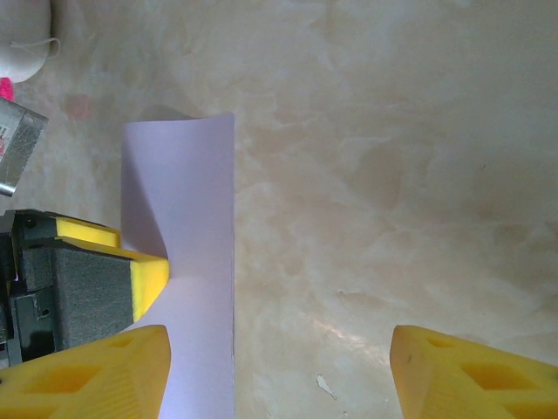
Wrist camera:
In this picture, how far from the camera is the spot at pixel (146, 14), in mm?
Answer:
236
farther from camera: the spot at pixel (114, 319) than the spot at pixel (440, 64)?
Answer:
yes
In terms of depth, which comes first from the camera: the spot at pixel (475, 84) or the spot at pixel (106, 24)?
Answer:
spot at pixel (475, 84)
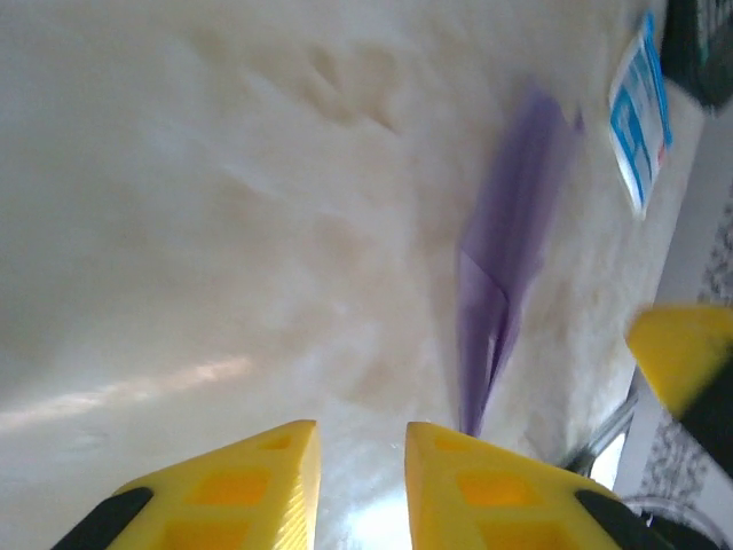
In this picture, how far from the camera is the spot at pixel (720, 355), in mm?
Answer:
160
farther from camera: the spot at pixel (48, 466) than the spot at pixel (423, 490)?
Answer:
yes
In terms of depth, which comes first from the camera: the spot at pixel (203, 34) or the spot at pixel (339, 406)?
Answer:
spot at pixel (203, 34)
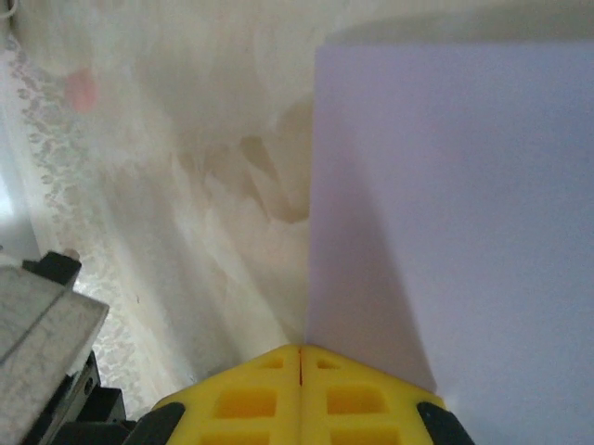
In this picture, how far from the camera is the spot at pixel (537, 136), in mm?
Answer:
46
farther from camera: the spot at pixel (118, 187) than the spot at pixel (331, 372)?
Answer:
yes
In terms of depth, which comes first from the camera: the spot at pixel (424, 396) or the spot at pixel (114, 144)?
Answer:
spot at pixel (424, 396)
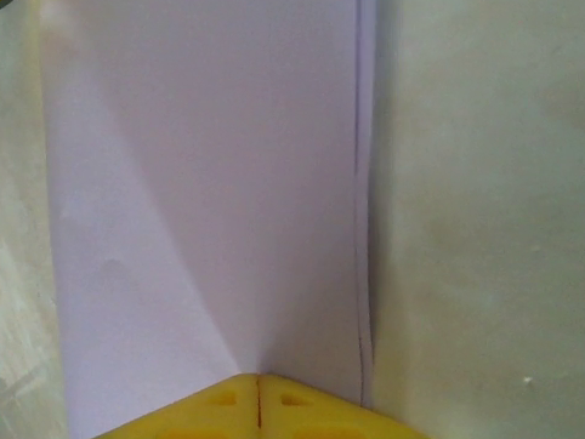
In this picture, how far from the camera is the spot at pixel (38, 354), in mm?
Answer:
186
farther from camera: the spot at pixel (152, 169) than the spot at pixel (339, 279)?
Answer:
yes
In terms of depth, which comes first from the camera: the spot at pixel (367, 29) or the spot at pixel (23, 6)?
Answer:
spot at pixel (367, 29)
